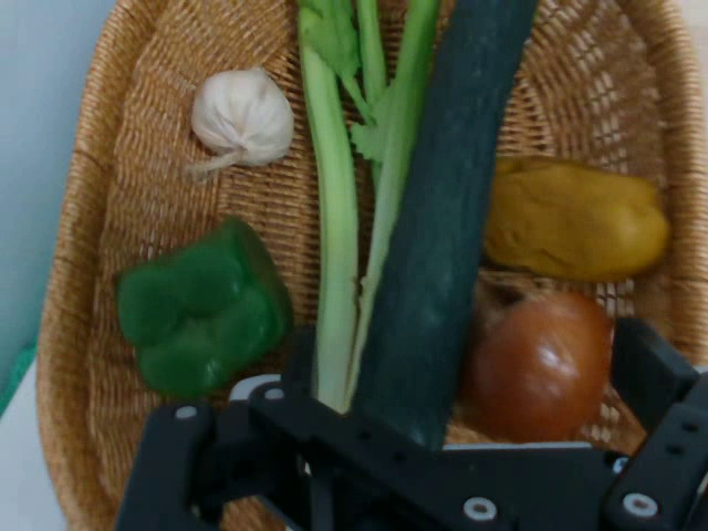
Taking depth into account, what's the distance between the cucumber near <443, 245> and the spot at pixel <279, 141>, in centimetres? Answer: 10.8 cm.
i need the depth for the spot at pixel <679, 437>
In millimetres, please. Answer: 110 mm.
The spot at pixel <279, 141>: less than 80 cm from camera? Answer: Yes.
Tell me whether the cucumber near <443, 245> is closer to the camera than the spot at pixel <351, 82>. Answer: Yes.
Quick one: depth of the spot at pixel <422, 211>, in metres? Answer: 0.258 m.
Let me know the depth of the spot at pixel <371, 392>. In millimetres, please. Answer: 247 mm.
